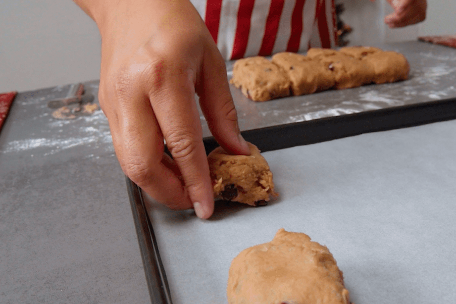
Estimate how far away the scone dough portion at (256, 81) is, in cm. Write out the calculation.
Edge pixels: (229, 80), (289, 80)
Actual span ≈ 6.6 cm
Span in the image = 289 - 229 = 60 px
Focal length ≈ 540 px
Distance from the camera = focal length * actual span / span in the image = 540 * 6.6 / 60 = 59.4 cm
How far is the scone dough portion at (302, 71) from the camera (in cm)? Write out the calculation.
Edge pixels: (272, 56), (334, 84)
Actual span ≈ 7.6 cm
Span in the image = sqrt((334 - 272)^2 + (84 - 56)^2) = 68 px
Distance from the camera = focal length * actual span / span in the image = 540 * 7.6 / 68 = 60.4 cm
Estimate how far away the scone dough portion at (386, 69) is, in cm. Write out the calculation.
Edge pixels: (362, 59), (406, 59)
Actual span ≈ 5.1 cm
Span in the image = 406 - 362 = 44 px
Distance from the camera = focal length * actual span / span in the image = 540 * 5.1 / 44 = 62.6 cm
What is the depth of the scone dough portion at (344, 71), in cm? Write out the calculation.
Edge pixels: (306, 54), (372, 82)
Actual span ≈ 8.2 cm
Span in the image = sqrt((372 - 306)^2 + (82 - 54)^2) = 72 px
Distance from the camera = focal length * actual span / span in the image = 540 * 8.2 / 72 = 61.5 cm
